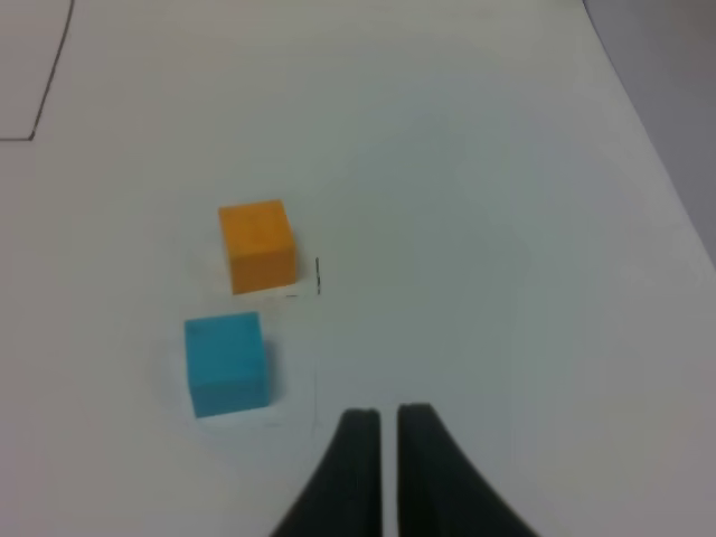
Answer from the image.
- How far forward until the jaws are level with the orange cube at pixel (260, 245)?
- 282 millimetres
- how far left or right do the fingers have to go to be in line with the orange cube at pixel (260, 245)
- Left 61 millimetres
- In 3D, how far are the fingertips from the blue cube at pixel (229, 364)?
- 250 millimetres
